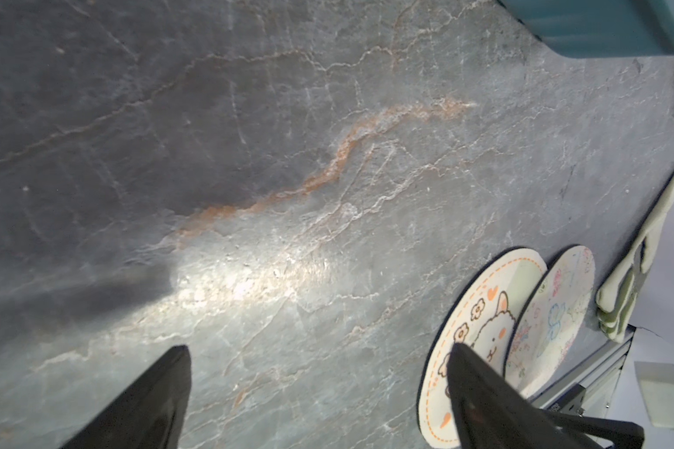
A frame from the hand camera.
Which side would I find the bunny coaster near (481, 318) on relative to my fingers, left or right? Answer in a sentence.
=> Relative to my fingers, the bunny coaster near (481, 318) is on my right.
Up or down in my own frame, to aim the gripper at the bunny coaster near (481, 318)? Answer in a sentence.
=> In the gripper's own frame, pointing straight at the bunny coaster near (481, 318) requires the gripper to move down.
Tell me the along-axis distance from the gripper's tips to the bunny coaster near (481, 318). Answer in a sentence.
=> For the fingertips to be even with the bunny coaster near (481, 318), the arm must advance 10.6 centimeters.
